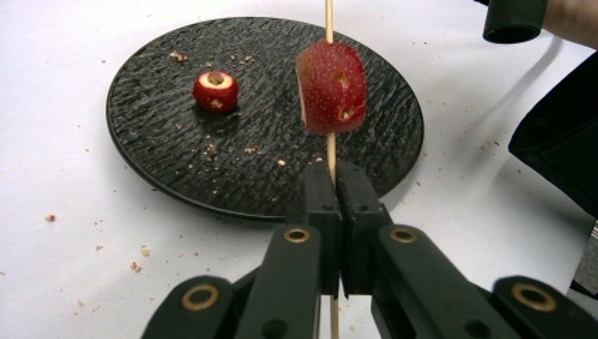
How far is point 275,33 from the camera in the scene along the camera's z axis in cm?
27.1

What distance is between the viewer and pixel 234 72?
0.240m

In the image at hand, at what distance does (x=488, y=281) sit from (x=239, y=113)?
0.595 feet

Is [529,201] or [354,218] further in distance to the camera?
[529,201]

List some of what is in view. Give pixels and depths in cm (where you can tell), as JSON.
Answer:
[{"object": "plate", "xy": [253, 154], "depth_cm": 18.8}, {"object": "skewer", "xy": [327, 17]}]

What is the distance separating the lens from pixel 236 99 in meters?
0.210

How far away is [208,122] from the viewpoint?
0.201 metres

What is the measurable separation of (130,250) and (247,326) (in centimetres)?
13.0

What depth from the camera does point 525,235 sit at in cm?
18.7

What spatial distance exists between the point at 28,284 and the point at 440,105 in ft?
0.973

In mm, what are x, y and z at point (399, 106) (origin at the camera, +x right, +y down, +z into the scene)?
(73, -46, 223)

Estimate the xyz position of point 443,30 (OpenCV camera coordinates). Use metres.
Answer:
(0.172, -0.167, 0.364)

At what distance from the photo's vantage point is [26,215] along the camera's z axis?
0.512 feet

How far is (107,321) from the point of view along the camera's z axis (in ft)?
0.430

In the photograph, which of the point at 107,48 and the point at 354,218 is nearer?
the point at 354,218

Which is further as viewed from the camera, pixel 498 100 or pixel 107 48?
pixel 498 100

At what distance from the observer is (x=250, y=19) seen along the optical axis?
27.3 cm

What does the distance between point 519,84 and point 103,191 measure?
371 mm
